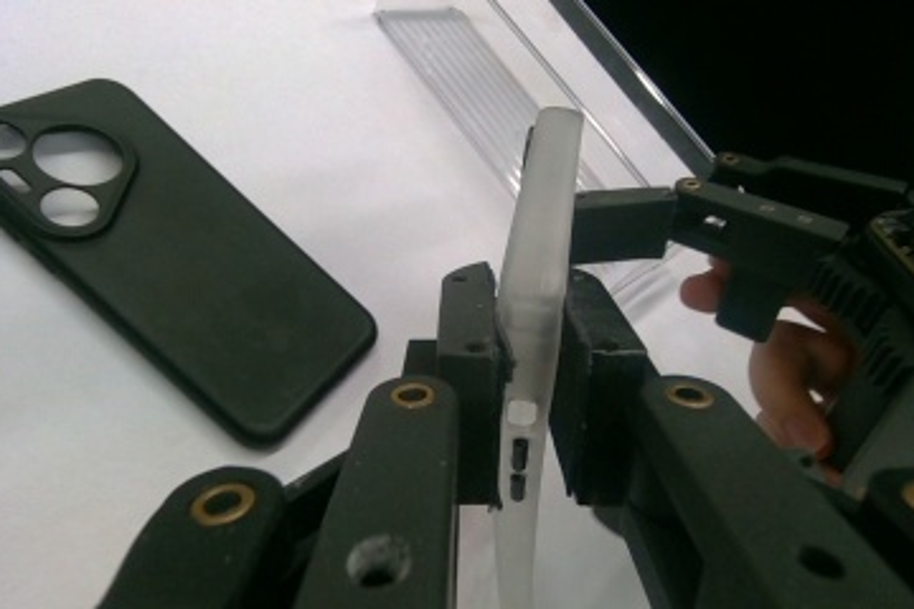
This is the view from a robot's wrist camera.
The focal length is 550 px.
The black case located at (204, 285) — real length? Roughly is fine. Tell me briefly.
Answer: Roughly 16 centimeters at its longest.
